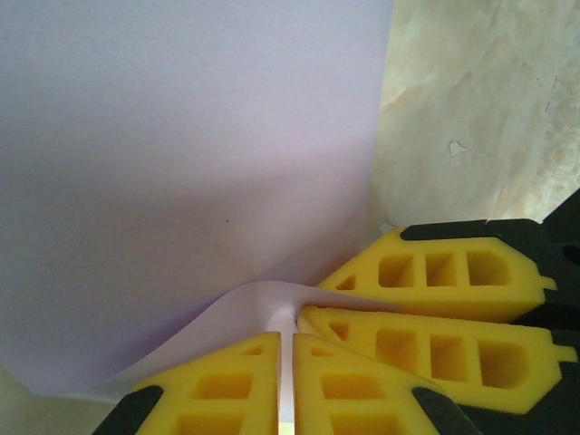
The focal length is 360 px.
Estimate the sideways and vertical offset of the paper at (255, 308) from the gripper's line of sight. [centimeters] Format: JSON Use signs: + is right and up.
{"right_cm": -0.9, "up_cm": 0.7}

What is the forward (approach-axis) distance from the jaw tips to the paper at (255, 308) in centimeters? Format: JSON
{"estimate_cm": 0.9}

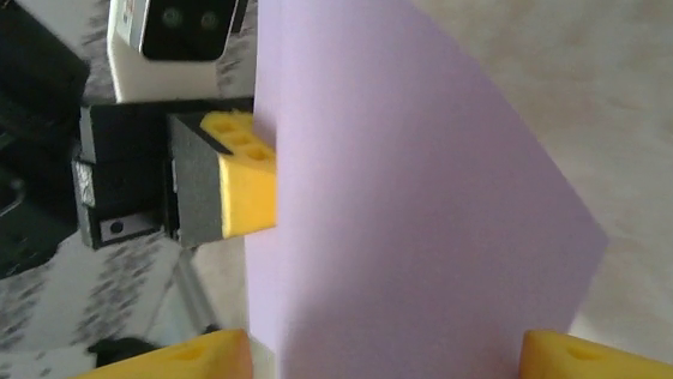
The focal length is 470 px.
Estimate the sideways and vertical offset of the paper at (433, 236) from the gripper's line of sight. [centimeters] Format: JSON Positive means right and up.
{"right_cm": 1.1, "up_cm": 1.2}

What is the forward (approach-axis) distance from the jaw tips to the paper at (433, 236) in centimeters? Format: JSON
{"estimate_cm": 2.4}

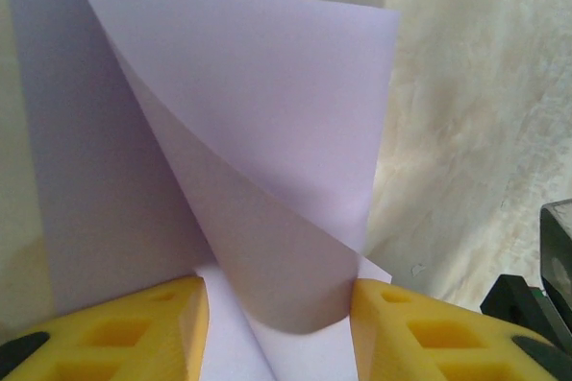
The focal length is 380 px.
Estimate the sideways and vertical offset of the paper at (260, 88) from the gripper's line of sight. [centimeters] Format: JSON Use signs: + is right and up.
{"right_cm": -0.4, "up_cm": 4.8}

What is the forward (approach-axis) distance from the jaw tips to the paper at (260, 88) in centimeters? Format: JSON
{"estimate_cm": 1.8}

